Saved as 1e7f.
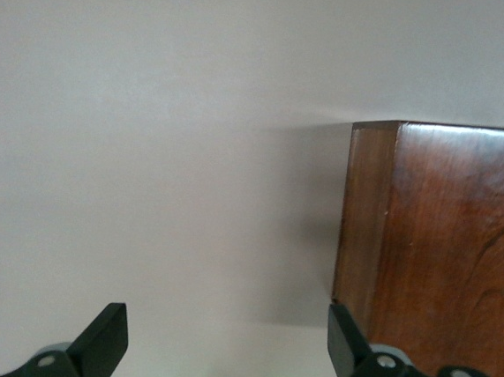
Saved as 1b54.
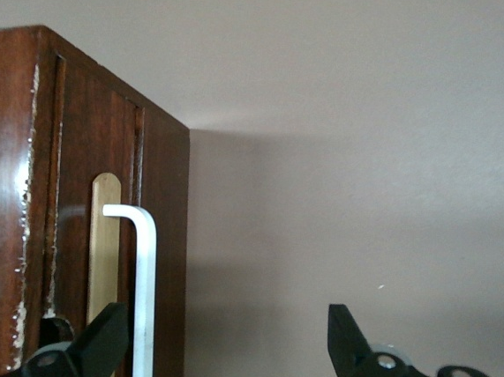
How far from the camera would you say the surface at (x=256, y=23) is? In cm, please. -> about 37.0 centimeters
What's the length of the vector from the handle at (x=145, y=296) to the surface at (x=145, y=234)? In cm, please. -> about 3.7 centimeters
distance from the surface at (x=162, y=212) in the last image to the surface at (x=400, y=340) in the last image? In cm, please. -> about 24.8 centimeters
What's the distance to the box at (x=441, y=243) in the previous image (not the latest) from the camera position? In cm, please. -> about 42.6 centimeters
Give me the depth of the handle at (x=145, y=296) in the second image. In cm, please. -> about 20.6 centimeters
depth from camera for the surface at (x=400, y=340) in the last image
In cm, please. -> about 31.4 centimeters
